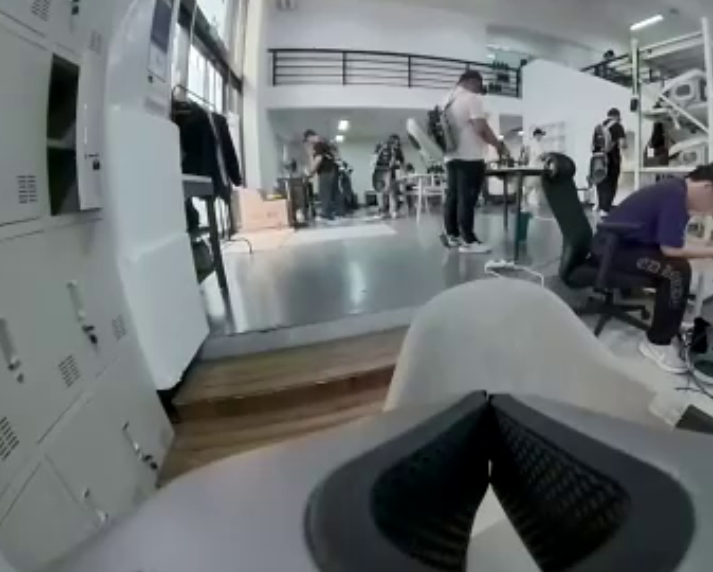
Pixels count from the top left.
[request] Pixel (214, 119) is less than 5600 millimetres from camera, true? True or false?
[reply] true
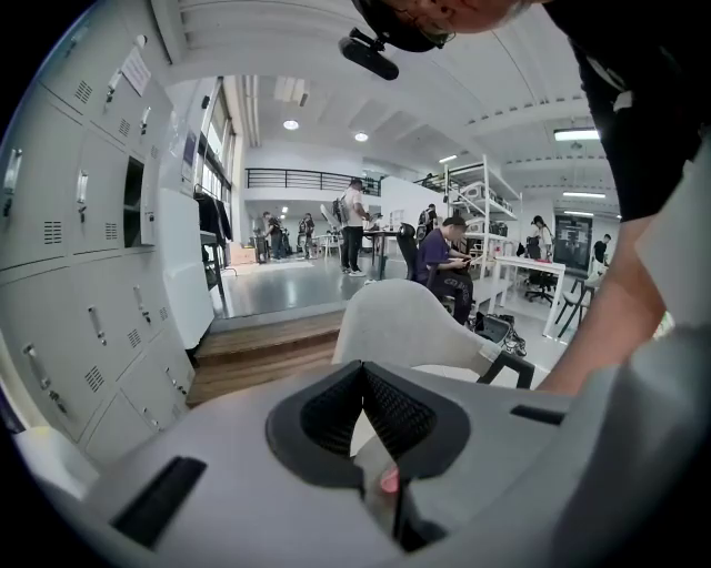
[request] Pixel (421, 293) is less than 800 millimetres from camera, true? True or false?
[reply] true
